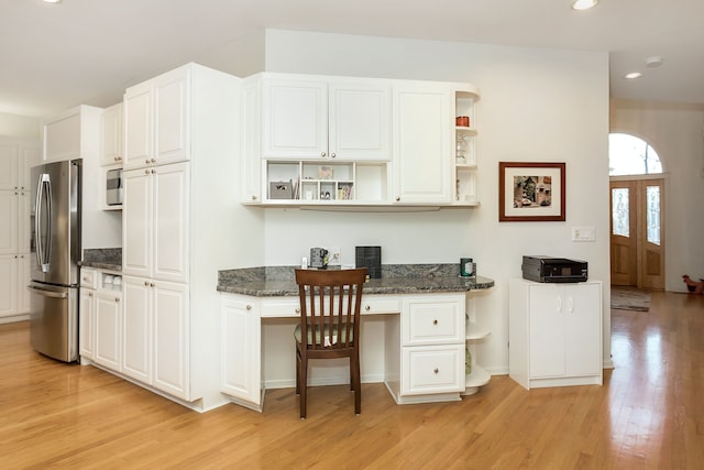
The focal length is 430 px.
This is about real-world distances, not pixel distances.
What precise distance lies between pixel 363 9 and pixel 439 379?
2589 millimetres

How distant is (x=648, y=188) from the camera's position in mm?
7664

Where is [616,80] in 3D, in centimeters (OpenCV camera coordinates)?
(281, -164, 462)

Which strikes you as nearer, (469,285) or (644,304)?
(469,285)

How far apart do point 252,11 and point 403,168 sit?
1.53 meters

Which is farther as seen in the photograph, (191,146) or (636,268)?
(636,268)

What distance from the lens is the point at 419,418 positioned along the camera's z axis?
2719mm

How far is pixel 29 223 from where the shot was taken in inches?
211

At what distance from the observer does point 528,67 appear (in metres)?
3.65

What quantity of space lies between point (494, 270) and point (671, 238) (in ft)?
18.7

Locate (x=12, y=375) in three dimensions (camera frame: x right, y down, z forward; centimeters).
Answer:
(-272, 113, 348)

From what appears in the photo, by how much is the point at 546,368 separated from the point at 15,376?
413cm

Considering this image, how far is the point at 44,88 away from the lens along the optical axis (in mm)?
4805

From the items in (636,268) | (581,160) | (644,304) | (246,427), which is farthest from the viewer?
(636,268)

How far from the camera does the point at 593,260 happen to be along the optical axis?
3779 mm

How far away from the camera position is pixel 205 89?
2836mm

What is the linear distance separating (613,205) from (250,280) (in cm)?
768

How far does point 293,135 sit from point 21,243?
436 cm

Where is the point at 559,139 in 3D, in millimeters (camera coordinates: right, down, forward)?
(1765, -815, 3695)

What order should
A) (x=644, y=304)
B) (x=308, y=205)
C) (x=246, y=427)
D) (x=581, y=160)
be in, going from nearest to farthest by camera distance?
(x=246, y=427) → (x=308, y=205) → (x=581, y=160) → (x=644, y=304)

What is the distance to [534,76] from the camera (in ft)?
12.0

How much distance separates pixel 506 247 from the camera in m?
3.62

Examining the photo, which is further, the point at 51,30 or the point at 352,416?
the point at 51,30
